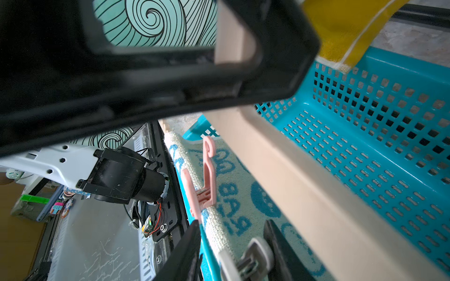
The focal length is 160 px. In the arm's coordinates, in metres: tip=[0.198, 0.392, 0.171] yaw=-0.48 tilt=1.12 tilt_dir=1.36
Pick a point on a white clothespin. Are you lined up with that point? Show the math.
White clothespin: at (253, 258)
Where the gripper would land, going straight down: (286, 242)
Offset right in the picture ~ 0.018 m (measured parallel to the ground, though from here the point appears left of the landing spot)
Offset up in the picture ~ -0.013 m
Picture right, in the arm's axes = (cos(yaw), sin(yaw)) = (cos(-0.48), sin(-0.48)) = (0.887, -0.462)
Picture up, in the arm's axes = (-sin(yaw), cos(yaw)) = (0.462, 0.887)
Move = offset right * picture right + offset up * picture up = 0.018 * (0.887, -0.462) + (-0.013) * (0.462, 0.887) = (0.010, -0.020) m
New position = tip + move = (0.198, 0.392) + (0.010, -0.020) = (0.208, 0.372) m
Distance to move = sqrt(0.010**2 + (-0.020)**2) = 0.022 m
Lined up (within 0.02 m)? 0.022 >= 0.02, so no
